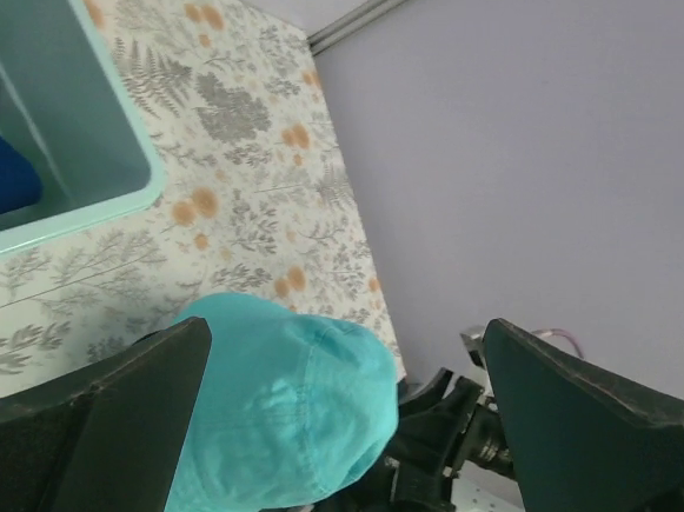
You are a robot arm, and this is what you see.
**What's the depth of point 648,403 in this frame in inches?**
approximately 3.1 inches

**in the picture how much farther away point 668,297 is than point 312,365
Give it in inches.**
approximately 15.1 inches

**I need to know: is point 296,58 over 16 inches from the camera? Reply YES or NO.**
YES

